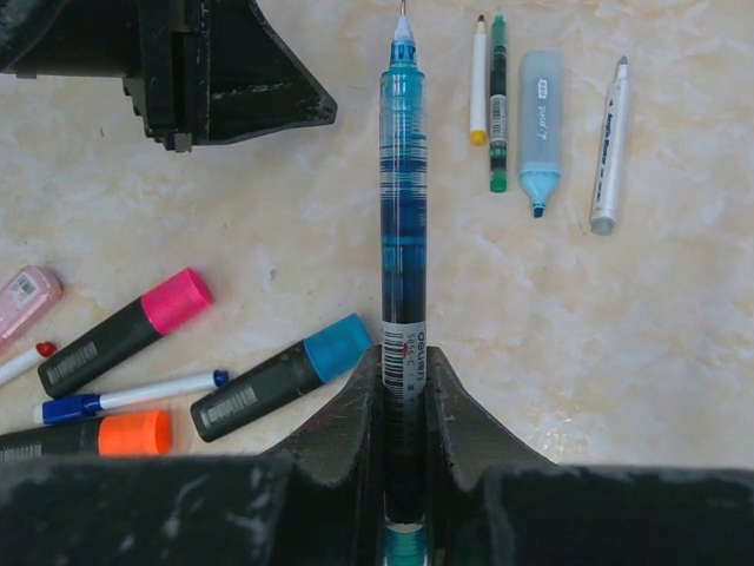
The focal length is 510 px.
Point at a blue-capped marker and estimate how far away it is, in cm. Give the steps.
Position in the image: (74, 407)
Edge pixels: (34, 415), (229, 378)
Size in the image = √((229 − 34)² + (415 − 378)²) = 198 px
Actual size ≈ 11.2 cm
Distance = focal length × actual size / size in the image = 510 × 11.2 / 198 = 28.8 cm
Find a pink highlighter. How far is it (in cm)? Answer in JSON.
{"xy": [21, 301], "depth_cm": 29.5}
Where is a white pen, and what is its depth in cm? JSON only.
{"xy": [619, 93], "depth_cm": 29.3}
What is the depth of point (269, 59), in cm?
23.7
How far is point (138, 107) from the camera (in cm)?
21.7
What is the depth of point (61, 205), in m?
0.322
